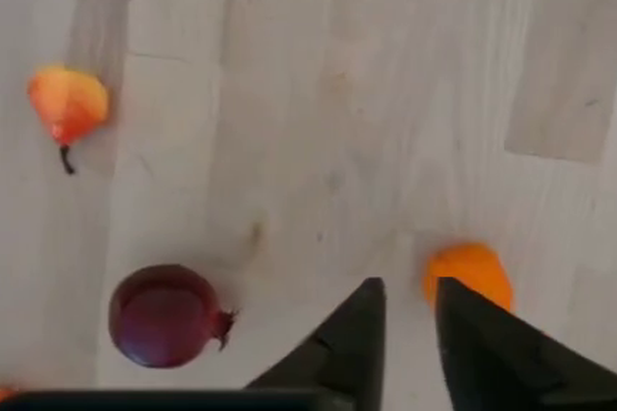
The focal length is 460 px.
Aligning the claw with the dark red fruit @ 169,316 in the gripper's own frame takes 9 cm to the left and 5 cm down.
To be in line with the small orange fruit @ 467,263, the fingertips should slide 4 cm to the right.
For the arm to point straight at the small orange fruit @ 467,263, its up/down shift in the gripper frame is 4 cm down.
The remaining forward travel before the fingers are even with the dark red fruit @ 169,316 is 7 cm.
